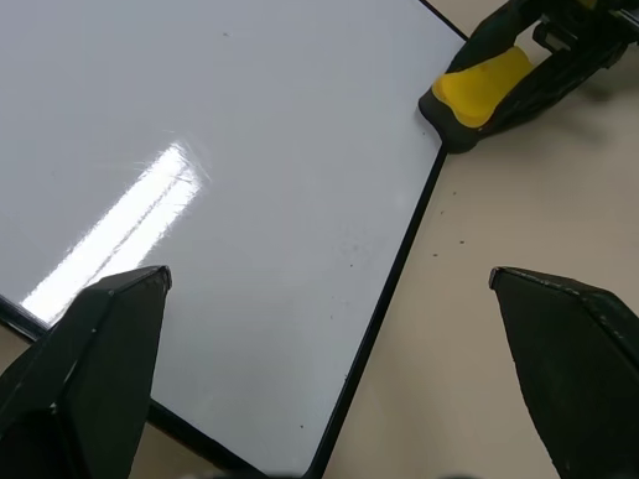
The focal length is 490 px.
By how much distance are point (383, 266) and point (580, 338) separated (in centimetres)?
11.4

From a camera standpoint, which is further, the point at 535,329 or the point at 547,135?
the point at 547,135

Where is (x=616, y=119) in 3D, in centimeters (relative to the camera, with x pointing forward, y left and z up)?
(23.5, -13.9, 5.6)

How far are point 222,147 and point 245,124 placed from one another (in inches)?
0.68

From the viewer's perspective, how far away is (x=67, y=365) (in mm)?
60

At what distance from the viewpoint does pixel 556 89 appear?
23.6 centimetres

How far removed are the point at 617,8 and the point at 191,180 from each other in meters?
0.21

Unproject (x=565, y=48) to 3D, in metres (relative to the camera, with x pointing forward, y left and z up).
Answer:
(0.250, -0.123, 0.096)

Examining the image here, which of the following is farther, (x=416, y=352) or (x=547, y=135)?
(x=547, y=135)

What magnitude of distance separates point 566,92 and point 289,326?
183mm

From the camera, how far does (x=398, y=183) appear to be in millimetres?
216

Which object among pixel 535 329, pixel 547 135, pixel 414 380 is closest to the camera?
pixel 535 329

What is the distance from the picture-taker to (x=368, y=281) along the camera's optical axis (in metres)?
0.18

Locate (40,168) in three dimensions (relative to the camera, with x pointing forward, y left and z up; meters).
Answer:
(0.135, 0.080, 0.020)

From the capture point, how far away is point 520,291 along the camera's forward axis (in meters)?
0.10

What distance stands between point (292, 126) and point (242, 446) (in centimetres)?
12.4

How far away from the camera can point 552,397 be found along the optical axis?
8.3cm

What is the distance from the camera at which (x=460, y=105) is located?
0.23 m

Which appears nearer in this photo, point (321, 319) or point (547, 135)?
point (321, 319)

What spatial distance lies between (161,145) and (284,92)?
6.6cm

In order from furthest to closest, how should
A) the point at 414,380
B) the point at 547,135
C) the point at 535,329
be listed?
the point at 547,135 → the point at 414,380 → the point at 535,329

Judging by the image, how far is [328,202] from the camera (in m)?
0.19

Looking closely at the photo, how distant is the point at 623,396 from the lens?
0.221 feet
